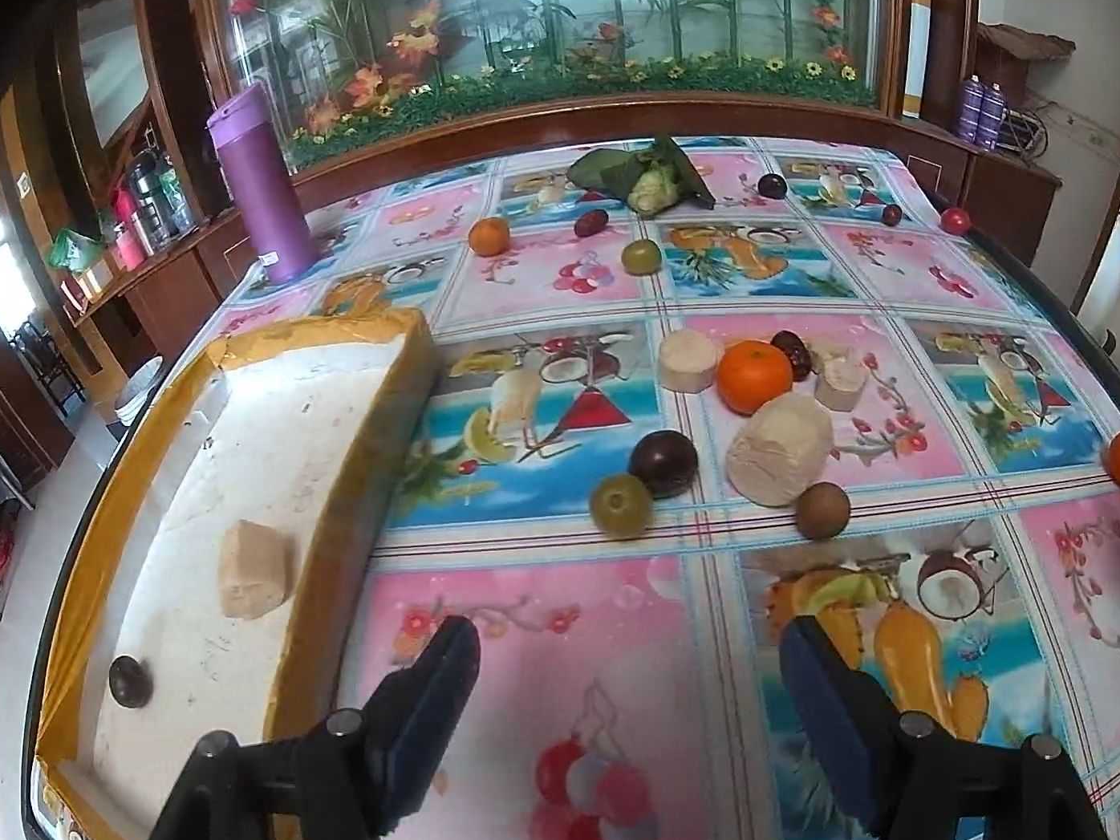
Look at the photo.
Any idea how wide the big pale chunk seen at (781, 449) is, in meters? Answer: 0.034 meters
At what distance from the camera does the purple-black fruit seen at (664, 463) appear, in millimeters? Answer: 184 millimeters
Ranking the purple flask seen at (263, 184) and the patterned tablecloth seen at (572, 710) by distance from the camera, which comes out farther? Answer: the purple flask
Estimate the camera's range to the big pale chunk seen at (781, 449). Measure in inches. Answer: 6.6 inches
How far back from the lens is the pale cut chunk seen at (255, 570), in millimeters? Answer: 158 millimeters
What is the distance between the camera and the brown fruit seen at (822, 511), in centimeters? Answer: 16.8 centimeters
